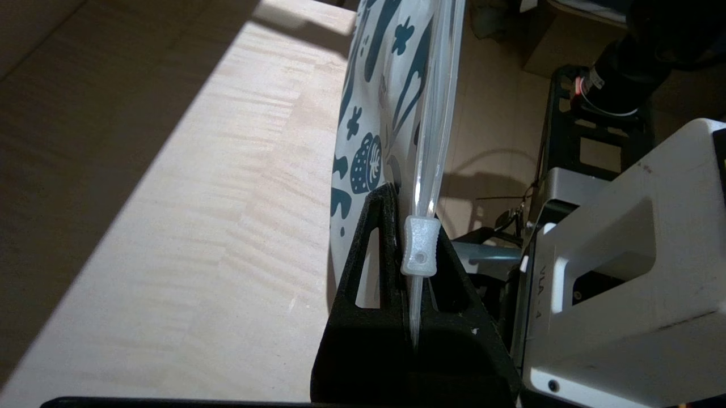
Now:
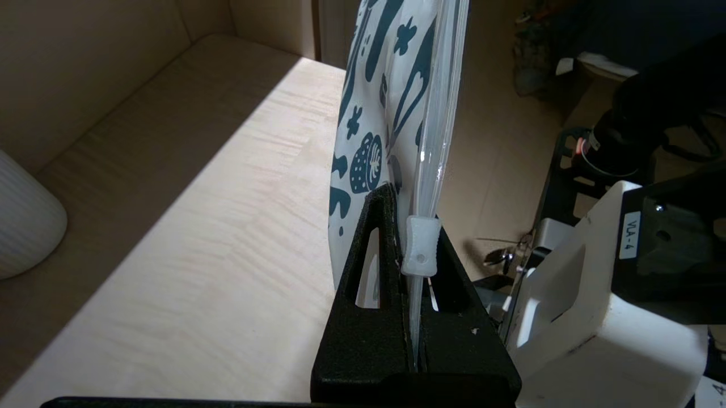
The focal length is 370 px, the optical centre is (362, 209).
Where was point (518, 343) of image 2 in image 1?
[553, 308]
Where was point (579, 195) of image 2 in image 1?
[583, 140]
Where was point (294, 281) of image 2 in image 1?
[316, 280]
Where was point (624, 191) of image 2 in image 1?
[713, 131]
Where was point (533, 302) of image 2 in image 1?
[562, 262]
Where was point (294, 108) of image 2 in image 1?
[272, 55]
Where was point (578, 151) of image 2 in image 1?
[578, 91]
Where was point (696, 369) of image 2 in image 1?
out of view
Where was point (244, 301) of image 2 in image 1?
[257, 316]
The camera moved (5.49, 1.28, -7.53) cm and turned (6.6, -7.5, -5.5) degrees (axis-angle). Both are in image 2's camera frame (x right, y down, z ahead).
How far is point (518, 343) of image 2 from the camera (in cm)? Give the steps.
Match in image 1: (553, 308)
Lens distortion: small
Corrected for the turn = (553, 308) rotated by (-6.6, 7.5, 5.5) degrees = (615, 389)
Shift in x = 615 - 518 = 97 px
Pixels from centre = 615 - 362 = 253 px
Depth = (focal length × move right - pixels from centre × move ahead) / shift = (370 × 5.49 - 253 × (-7.53)) / 97 = (2031.3 - (-1905.09)) / 97 = 3936.39 / 97 = 40.6 cm
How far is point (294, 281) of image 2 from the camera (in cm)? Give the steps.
Match in image 1: (316, 280)
Lens distortion: small
Corrected for the turn = (316, 280) rotated by (-6.6, 7.5, 5.5) degrees = (355, 322)
Shift in x = 355 - 294 = 61 px
Pixels from centre = 355 - 362 = -7 px
Depth = (focal length × move right - pixels from centre × move ahead) / shift = (370 × 5.49 - (-7) × (-7.53)) / 61 = (2031.3 - 52.71) / 61 = 1978.59 / 61 = 32.4 cm
